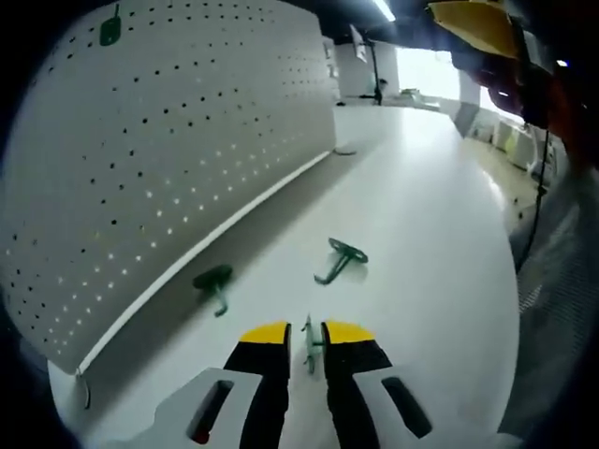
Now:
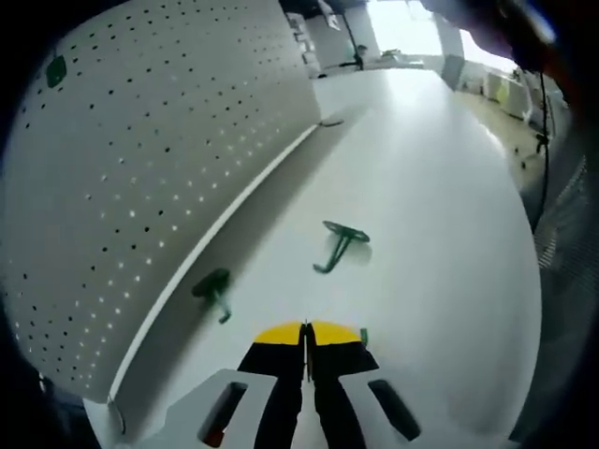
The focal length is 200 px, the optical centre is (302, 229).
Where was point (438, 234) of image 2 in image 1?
[430, 264]
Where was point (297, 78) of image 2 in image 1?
[321, 102]
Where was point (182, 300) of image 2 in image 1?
[177, 289]
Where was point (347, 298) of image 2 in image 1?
[342, 309]
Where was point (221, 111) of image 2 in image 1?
[250, 120]
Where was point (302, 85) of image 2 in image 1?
[325, 110]
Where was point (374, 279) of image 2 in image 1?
[369, 295]
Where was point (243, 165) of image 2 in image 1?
[260, 175]
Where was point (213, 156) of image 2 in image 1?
[236, 160]
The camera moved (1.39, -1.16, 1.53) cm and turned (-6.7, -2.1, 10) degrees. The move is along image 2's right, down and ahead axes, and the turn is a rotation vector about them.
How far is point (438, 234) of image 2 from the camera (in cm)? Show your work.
In image 1: (430, 264)
Lens distortion: too large to triangulate
Estimated depth ≈ 14.9 cm
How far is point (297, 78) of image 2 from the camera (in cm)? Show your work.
In image 1: (321, 102)
Lens distortion: too large to triangulate
Estimated depth ≈ 31.8 cm
